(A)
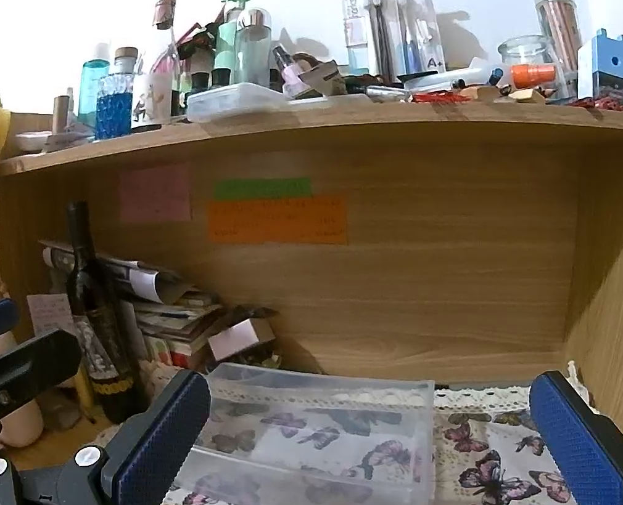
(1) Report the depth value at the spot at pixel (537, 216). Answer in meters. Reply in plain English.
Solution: The distance between the camera and the spot at pixel (537, 216) comes out to 0.435m.
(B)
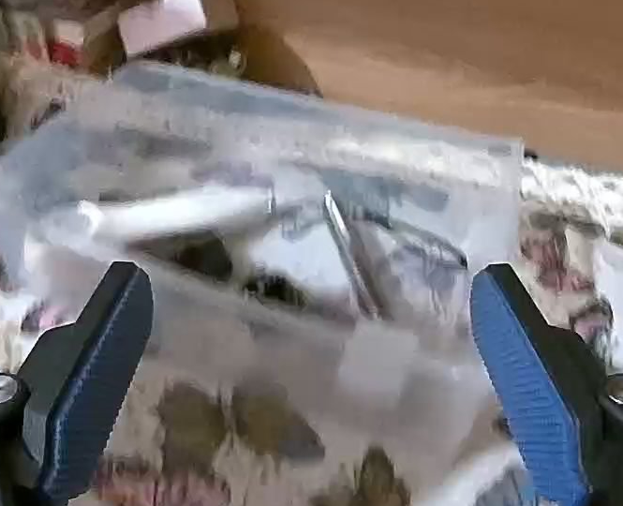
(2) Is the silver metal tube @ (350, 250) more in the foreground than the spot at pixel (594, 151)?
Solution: yes
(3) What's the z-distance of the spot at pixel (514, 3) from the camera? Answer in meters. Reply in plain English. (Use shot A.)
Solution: The range from the camera to the spot at pixel (514, 3) is 0.398m.
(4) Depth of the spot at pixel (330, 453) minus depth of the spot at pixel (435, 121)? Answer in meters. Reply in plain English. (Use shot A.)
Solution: Behind the spot at pixel (435, 121), at a greater camera distance, sits the spot at pixel (330, 453), by 0.122m.
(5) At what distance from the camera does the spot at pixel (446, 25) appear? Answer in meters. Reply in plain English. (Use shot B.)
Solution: The spot at pixel (446, 25) sits 0.403m from the camera.
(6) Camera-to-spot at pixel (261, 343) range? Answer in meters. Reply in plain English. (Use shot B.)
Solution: Looking through the camera, the spot at pixel (261, 343) is about 0.233m away.
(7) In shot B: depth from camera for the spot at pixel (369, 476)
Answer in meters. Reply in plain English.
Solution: As far as I can tell, the spot at pixel (369, 476) is 0.244m from the camera.
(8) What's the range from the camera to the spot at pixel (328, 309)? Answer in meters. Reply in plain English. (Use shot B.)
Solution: The camera sees the spot at pixel (328, 309) at a depth of 0.312m.
